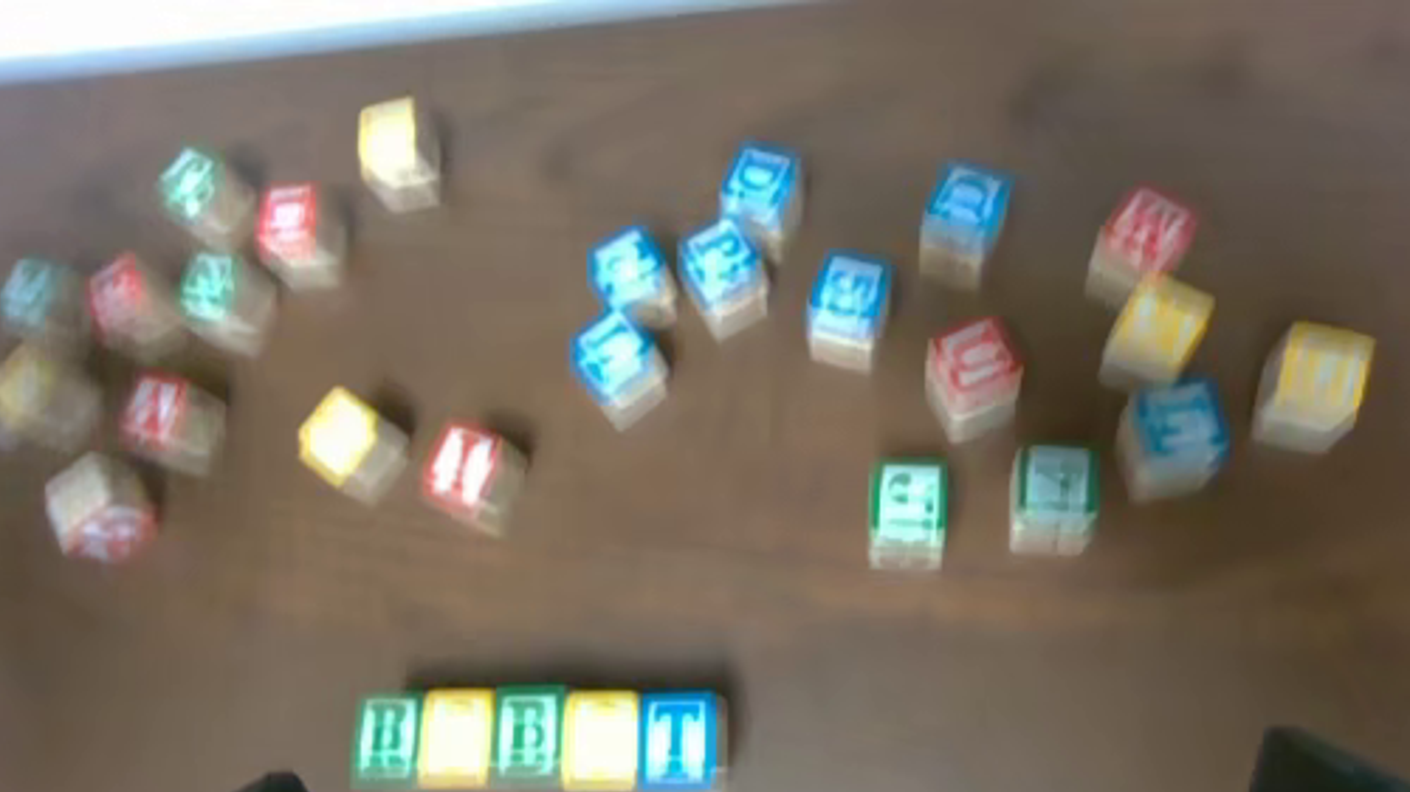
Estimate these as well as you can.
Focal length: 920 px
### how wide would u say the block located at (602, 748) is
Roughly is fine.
3 cm

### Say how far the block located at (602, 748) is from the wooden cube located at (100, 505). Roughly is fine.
27 cm

